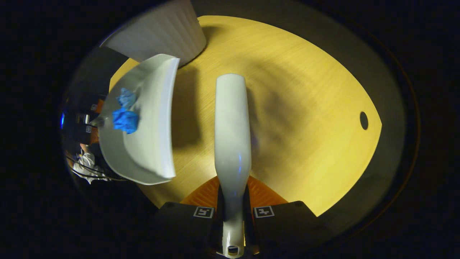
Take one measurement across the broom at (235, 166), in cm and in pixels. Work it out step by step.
Actual span ≈ 3.1 cm
Edge pixels: (215, 166), (251, 166)
Span in pixels = 251 - 215 = 36 px
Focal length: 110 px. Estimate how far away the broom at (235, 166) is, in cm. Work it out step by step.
Depth = focal length · actual span / span in pixels = 110 · 3.1 / 36 = 9.5 cm
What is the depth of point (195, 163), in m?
0.19
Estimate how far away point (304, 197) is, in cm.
16.7
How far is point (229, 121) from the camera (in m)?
0.10
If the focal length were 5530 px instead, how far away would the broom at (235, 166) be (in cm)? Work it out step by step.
Depth = focal length · actual span / span in pixels = 5530 · 3.1 / 36 = 476.2 cm
